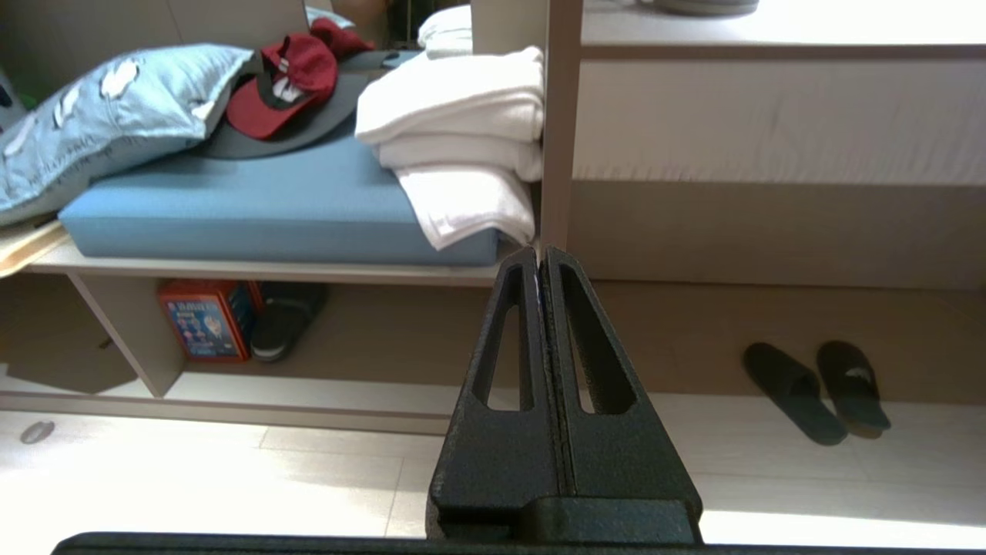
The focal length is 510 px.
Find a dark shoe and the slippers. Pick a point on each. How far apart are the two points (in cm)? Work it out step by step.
Dark shoe: pixel (285, 320), depth ≈ 113.3 cm
Slippers: pixel (816, 393), depth ≈ 108.0 cm
Offset in the image plane ≈ 117.7 cm
Depth offset = 113.3 - 108.0 = 5.3 cm
Straight-line distance = sqrt(offset in the image plane^2 + depth offset^2) = sqrt(117.7^2 + 5.3^2) = 117.8 cm
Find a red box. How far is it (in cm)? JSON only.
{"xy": [204, 320], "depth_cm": 104.6}
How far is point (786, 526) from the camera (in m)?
0.889
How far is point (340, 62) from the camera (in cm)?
112.1
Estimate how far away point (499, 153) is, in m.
0.811
